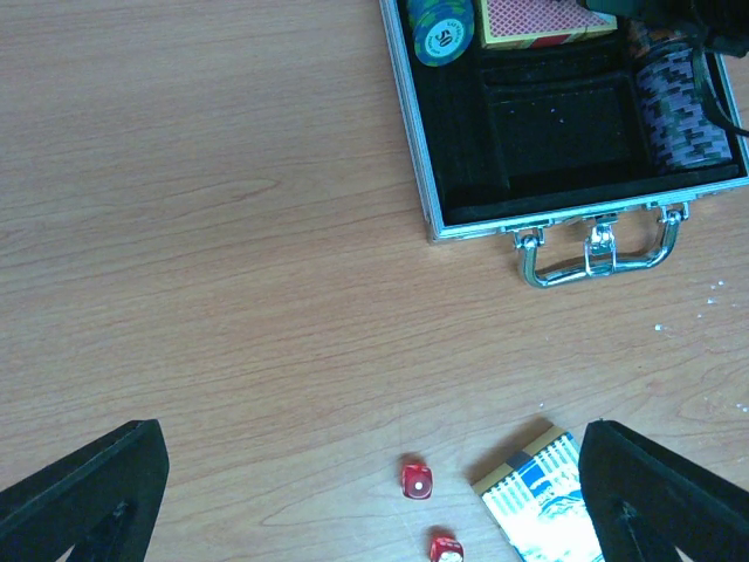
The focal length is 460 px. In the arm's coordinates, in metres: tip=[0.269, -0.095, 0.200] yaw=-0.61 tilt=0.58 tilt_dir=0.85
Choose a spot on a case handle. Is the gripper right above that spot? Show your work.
Case handle: pixel (602, 262)
Where the gripper would land: (352, 384)
Offset right in the image ≈ 0.157 m
Offset up in the image ≈ 0.074 m
Image right, in the arm's axes = (cos(yaw), sin(yaw)) = (cos(-0.61), sin(-0.61)) = (0.820, -0.573)
Image up, in the arm's axes = (-sin(yaw), cos(yaw)) = (0.573, 0.820)
Move = offset right * image right + offset up * image up = 0.157 * (0.820, -0.573) + 0.074 * (0.573, 0.820) = (0.171, -0.029) m
Target = tip + move = (0.269, -0.095) + (0.171, -0.029) = (0.440, -0.124) m
Distance to move = sqrt(0.171^2 + (-0.029)^2) = 0.173 m
Lined up (within 0.02 m)? 0.173 >= 0.02, so no
